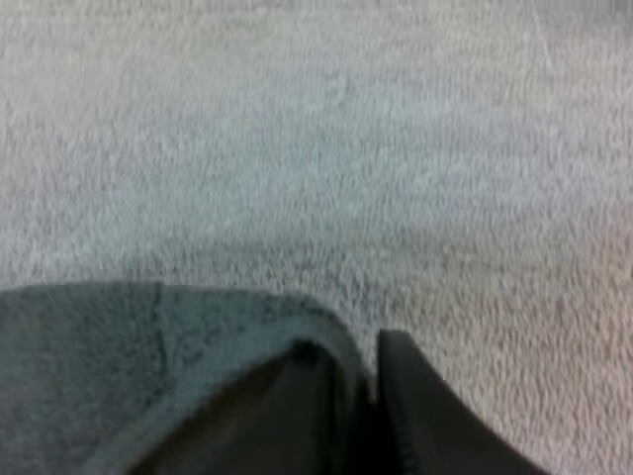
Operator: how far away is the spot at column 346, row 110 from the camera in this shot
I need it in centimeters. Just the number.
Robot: 22.9
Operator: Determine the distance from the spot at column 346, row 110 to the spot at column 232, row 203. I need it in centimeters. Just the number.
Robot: 5.7
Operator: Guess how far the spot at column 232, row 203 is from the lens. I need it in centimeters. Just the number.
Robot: 23.8
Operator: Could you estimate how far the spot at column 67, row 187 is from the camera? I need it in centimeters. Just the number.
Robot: 26.3
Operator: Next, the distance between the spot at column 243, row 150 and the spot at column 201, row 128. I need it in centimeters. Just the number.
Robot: 2.2
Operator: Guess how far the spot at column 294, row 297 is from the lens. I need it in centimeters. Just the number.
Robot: 22.3
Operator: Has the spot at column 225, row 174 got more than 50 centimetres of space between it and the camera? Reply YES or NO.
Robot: NO
